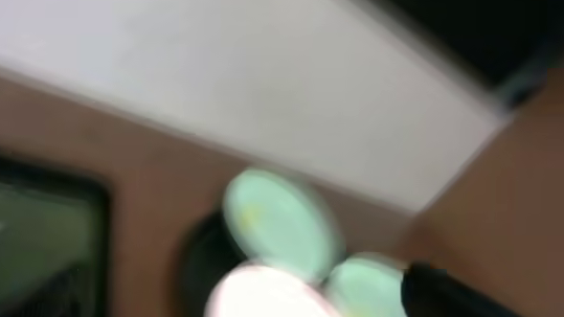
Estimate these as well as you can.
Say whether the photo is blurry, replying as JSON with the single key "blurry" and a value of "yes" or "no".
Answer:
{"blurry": "yes"}
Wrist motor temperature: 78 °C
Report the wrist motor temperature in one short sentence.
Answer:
The wrist motor temperature is 78 °C.
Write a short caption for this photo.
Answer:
Blurry pale round objects on a brown surface
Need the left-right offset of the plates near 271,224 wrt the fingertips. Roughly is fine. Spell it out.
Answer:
three centimetres to the right
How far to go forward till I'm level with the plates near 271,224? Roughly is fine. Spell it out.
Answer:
thirty-three centimetres
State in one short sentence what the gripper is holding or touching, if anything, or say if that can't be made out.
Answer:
It's too blurry to tell whether the gripper is holding or touching anything.
